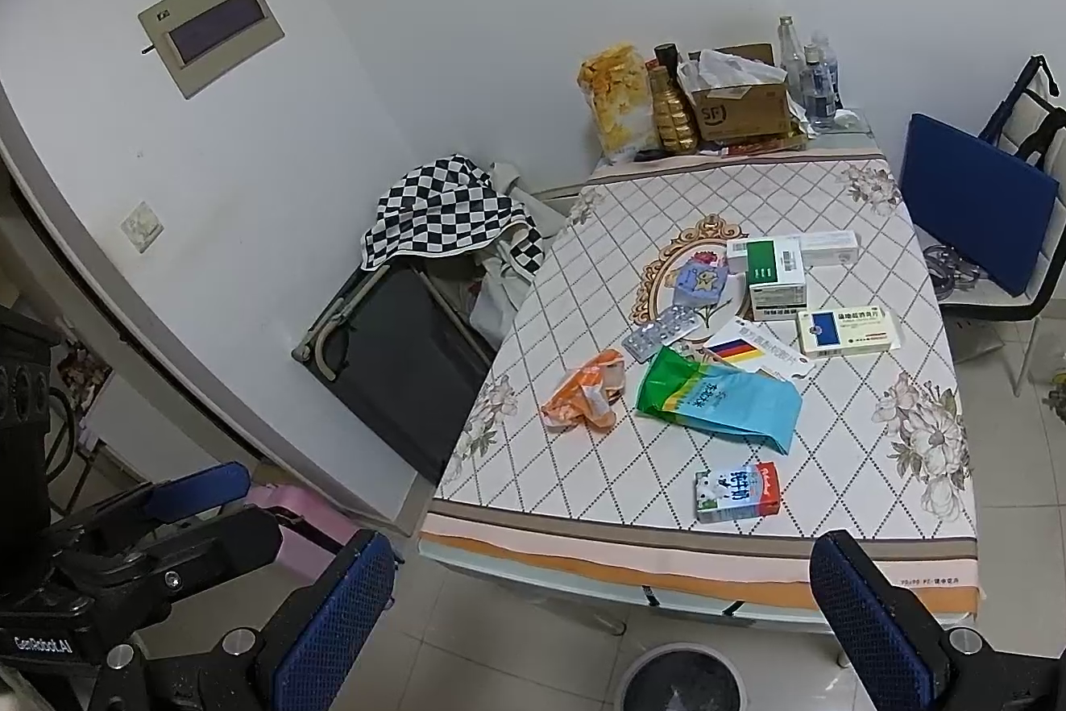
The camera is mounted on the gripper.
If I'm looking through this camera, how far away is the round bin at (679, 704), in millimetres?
946 mm

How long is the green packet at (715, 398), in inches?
7.4 in

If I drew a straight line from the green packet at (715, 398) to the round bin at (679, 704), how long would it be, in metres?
0.794 m

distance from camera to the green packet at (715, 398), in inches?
22.0 in

